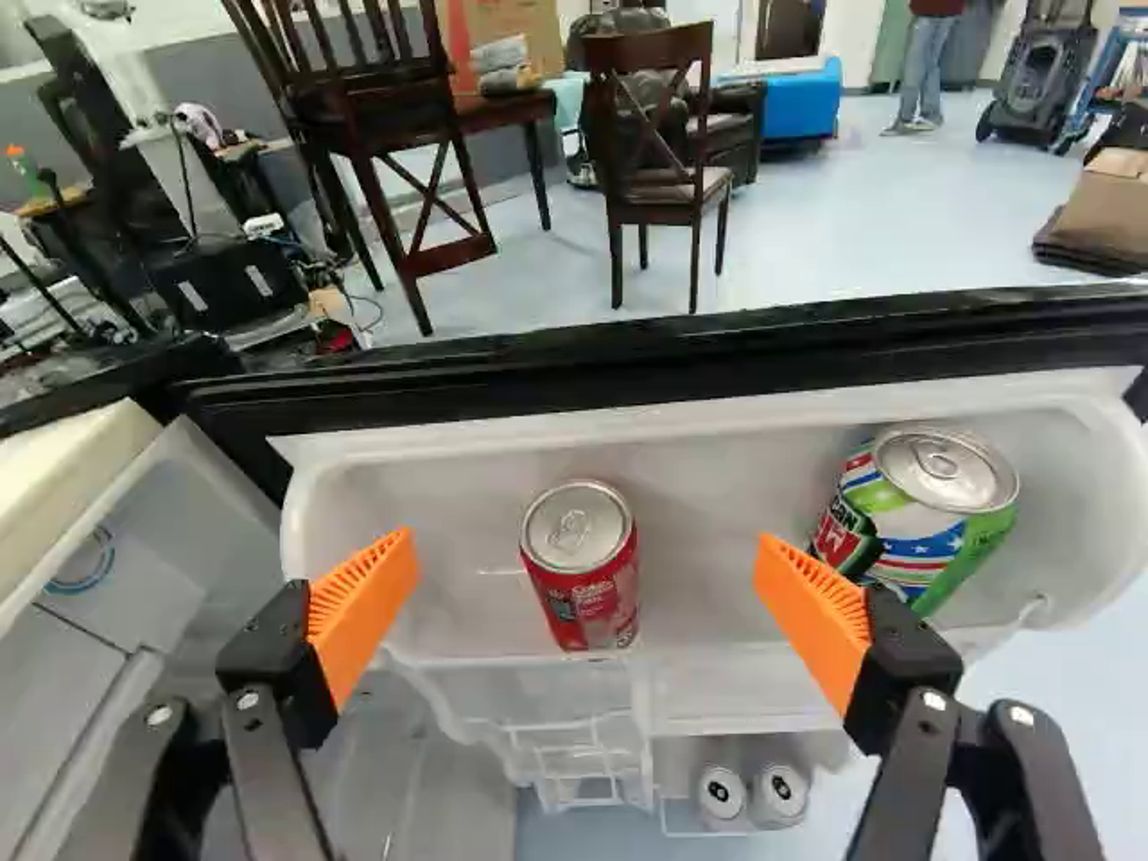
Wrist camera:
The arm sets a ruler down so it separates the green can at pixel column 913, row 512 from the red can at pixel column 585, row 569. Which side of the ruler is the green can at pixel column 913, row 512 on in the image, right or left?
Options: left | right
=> right
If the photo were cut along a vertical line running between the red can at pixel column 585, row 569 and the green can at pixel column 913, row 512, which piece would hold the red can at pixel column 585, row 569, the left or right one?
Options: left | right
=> left
